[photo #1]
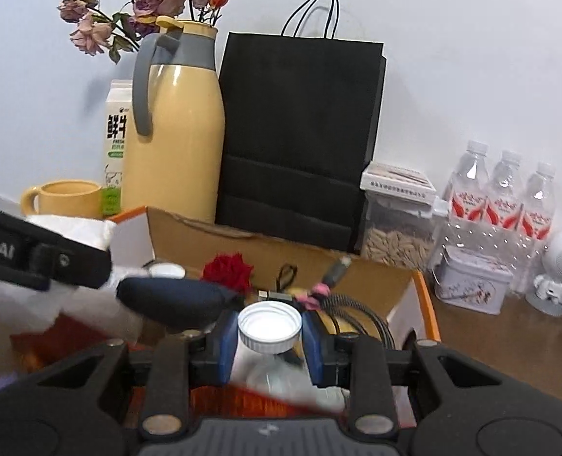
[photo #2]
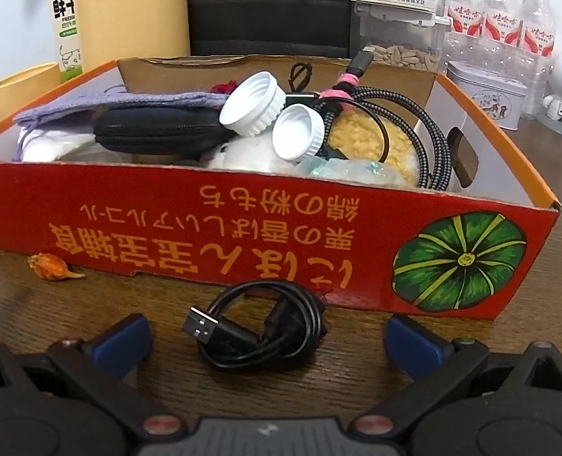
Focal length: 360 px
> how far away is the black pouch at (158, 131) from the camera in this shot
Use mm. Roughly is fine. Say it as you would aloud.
one hundred eighty-one millimetres
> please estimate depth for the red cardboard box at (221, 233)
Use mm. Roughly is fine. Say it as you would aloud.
one hundred forty-six millimetres
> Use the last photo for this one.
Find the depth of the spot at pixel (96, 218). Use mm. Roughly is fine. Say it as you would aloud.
one hundred fifty-two millimetres
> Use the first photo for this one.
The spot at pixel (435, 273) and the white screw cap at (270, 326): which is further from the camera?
the spot at pixel (435, 273)
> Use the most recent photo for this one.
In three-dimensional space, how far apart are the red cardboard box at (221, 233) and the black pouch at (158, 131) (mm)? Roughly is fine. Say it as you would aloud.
seventy-seven millimetres
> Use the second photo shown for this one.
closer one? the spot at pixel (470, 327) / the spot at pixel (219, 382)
the spot at pixel (219, 382)
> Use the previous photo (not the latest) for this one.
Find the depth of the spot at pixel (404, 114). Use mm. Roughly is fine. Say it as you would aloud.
five hundred fifty-four millimetres
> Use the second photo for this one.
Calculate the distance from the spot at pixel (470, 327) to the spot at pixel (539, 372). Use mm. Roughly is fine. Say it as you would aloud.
ninety-one millimetres
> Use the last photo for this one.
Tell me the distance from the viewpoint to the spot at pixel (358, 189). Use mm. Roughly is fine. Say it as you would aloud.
one hundred twenty-three millimetres
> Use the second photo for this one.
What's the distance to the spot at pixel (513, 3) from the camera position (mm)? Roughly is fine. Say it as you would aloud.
three hundred seventy-four millimetres
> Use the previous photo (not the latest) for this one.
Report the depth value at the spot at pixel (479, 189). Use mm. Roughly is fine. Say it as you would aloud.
five hundred two millimetres
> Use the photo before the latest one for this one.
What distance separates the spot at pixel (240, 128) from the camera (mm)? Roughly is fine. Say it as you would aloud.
five hundred forty-four millimetres
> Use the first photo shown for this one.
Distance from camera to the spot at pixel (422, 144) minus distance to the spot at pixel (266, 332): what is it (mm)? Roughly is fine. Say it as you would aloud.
four hundred thirteen millimetres
